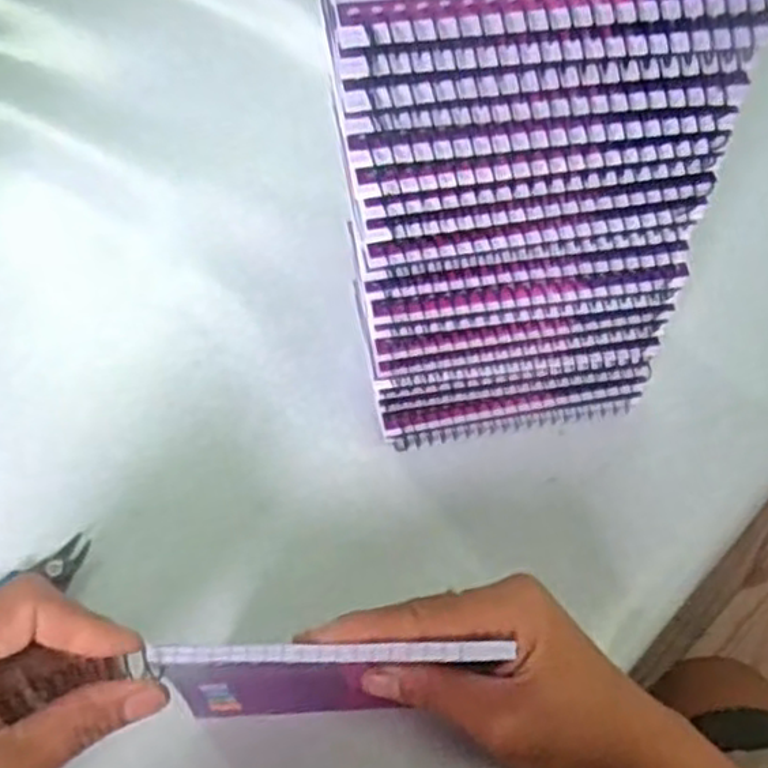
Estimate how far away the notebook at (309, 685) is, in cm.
35.4
